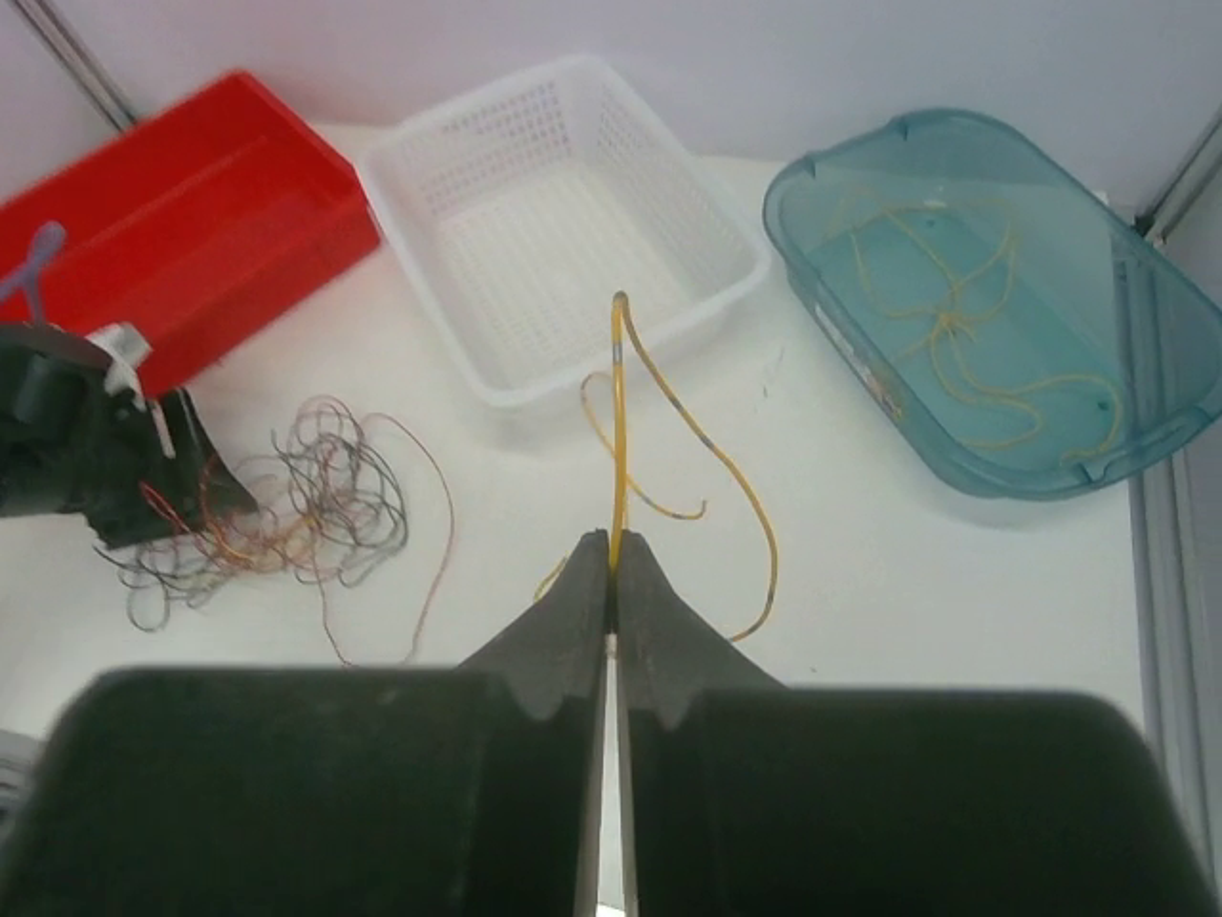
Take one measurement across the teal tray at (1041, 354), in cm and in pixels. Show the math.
Real size ≈ 25.8 cm
Opposite edges: (873, 396), (1107, 208)
Size in the image = √((1107 − 873)² + (396 − 208)²) = 300 px
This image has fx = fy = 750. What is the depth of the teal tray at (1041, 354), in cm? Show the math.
Depth = focal length × real size ÷ size in the image = 750 × 25.8 ÷ 300 = 64.5 cm
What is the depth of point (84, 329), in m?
0.777
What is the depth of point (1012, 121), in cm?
70.1
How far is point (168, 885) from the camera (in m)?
0.029
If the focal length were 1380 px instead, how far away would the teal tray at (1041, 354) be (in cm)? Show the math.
Depth = focal length × real size ÷ size in the image = 1380 × 25.8 ÷ 300 = 118.7 cm
